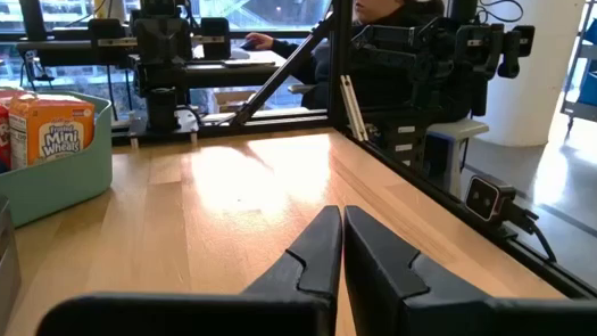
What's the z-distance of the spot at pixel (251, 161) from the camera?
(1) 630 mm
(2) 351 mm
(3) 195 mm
1

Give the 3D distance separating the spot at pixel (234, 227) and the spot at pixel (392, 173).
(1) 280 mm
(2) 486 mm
1

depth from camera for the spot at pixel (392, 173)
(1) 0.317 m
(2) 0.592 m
2

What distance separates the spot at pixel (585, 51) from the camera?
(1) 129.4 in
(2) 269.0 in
1

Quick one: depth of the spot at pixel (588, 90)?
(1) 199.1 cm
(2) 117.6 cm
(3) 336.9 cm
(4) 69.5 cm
3

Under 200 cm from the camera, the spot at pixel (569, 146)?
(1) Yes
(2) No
2

